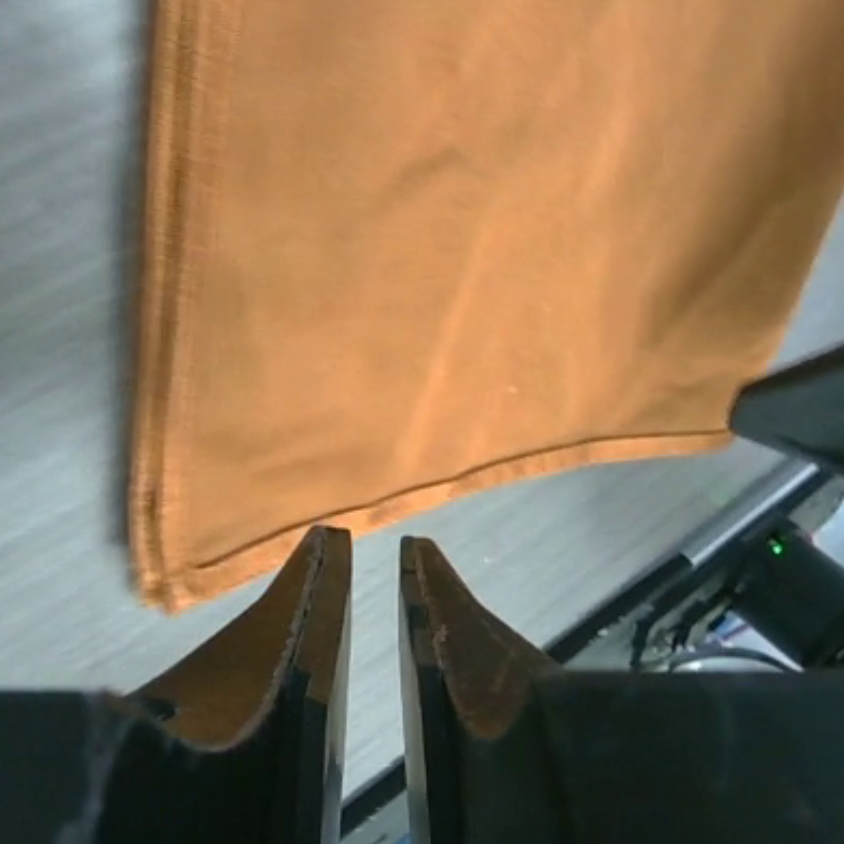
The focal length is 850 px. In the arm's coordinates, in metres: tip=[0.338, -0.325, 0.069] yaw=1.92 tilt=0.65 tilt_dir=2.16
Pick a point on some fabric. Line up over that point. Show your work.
Fabric: at (500, 171)
Going straight down, the gripper lands at: (224, 386)
Error right in the picture ≈ 0.074 m
Error up in the picture ≈ 0.028 m
Picture right, in the arm's axes = (cos(yaw), sin(yaw)) = (cos(1.92), sin(1.92)) = (-0.342, 0.940)
Picture up, in the arm's axes = (-sin(yaw), cos(yaw)) = (-0.940, -0.342)
Move = error right × picture right + error up × picture up = 0.074 × (-0.342, 0.940) + 0.028 × (-0.940, -0.342) = (-0.052, 0.060) m
Target = tip + move = (0.338, -0.325) + (-0.052, 0.060) = (0.286, -0.265) m
Length of the move = √((-0.052)² + 0.060²) = 0.079 m
Lined up before moving (within 0.02 m)? 0.079 ≥ 0.02, so no
